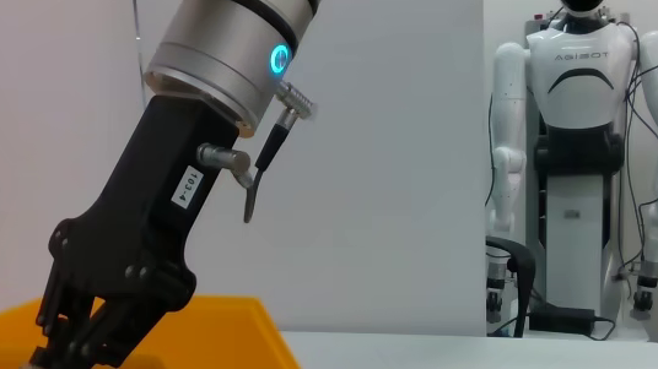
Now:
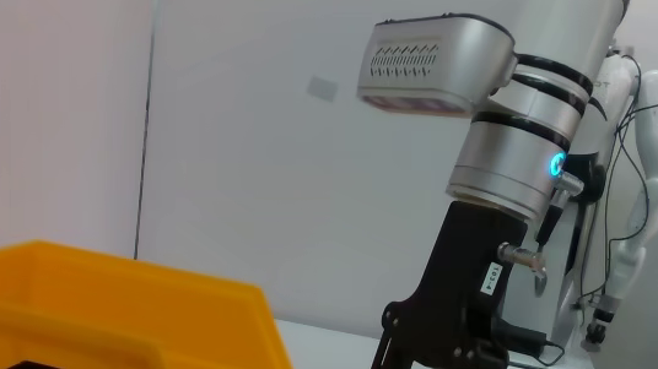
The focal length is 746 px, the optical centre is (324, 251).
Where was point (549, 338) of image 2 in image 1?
[598, 314]
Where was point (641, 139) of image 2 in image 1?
[651, 100]
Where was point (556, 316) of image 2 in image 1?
[601, 291]
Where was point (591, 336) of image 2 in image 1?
[638, 304]
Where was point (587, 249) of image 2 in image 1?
[619, 219]
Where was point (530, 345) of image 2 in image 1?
[580, 323]
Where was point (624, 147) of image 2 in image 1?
[636, 112]
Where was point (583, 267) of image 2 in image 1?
[620, 238]
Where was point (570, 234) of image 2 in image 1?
[600, 207]
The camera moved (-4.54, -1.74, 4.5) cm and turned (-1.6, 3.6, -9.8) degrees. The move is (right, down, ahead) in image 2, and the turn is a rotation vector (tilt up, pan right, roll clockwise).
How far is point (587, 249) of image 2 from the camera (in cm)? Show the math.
Match in image 1: (619, 219)
Lens distortion: small
Corrected for the turn = (619, 219) rotated by (1.6, -3.6, 9.8) degrees = (569, 245)
Disparity in x = 569 − 587 = -18 px
Pixels from centre = 569 − 324 = 245 px
Depth = (focal length × move right − pixels from centre × move ahead) / disparity = (746 × (-4.54) − 245 × 4.5) / (-18) = (-3386.84 − 1102.5) / (-18) = -4489.34 / (-18) = 249.4 cm
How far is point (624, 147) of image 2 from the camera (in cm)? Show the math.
Match in image 1: (636, 112)
Lens distortion: small
Corrected for the turn = (636, 112) rotated by (1.6, -3.6, 9.8) degrees = (604, 144)
Disparity in x = 604 − 624 = -20 px
Pixels from centre = 604 − 324 = 280 px
Depth = (focal length × move right − pixels from centre × move ahead) / disparity = (746 × (-4.54) − 280 × 4.5) / (-20) = (-3386.84 − 1260) / (-20) = -4646.84 / (-20) = 232.3 cm
